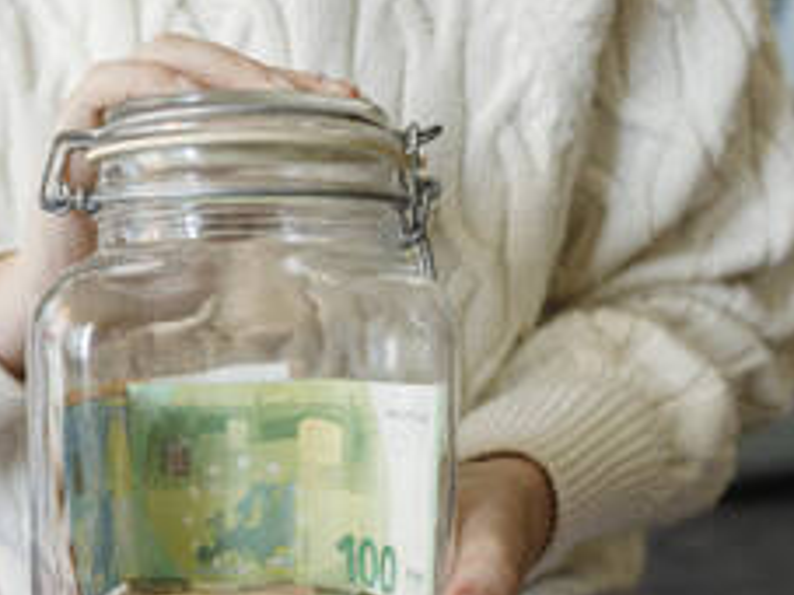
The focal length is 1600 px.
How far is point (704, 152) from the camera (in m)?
0.686
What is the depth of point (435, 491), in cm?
47.9
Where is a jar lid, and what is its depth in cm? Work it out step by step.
Pixel: (243, 155)
Edge pixels: (50, 155), (421, 155)
Apparent size = 421 - 50 = 371 px
Real size ≈ 10.9 cm
Depth = focal length × real size / apparent size = 1600 × 10.9 / 371 = 47.0 cm
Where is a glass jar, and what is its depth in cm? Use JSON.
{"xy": [239, 393], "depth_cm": 49.6}
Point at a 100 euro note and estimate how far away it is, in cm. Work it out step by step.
Pixel: (257, 484)
Edge pixels: (68, 484), (442, 491)
Apparent size = √((442 - 68)² + (491 - 484)²) = 374 px
Real size ≈ 11.6 cm
Depth = focal length × real size / apparent size = 1600 × 11.6 / 374 = 49.6 cm
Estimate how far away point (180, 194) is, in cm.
47.6
